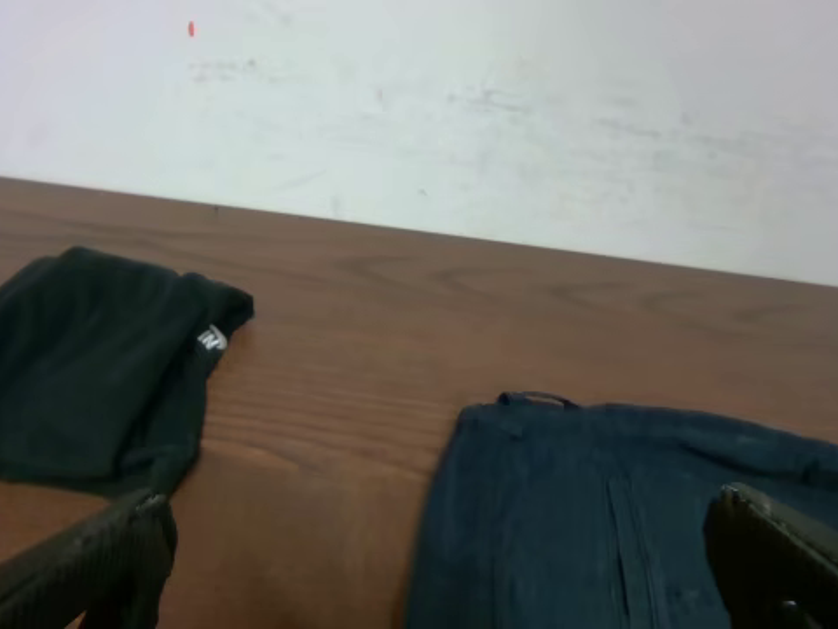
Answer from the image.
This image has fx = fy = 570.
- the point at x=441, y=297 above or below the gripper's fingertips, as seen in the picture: above
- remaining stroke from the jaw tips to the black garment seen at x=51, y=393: 0.18 m
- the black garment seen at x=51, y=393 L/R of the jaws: left
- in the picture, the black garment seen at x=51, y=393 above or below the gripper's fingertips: above
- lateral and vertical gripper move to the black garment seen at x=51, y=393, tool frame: left: 0.21 m, down: 0.10 m
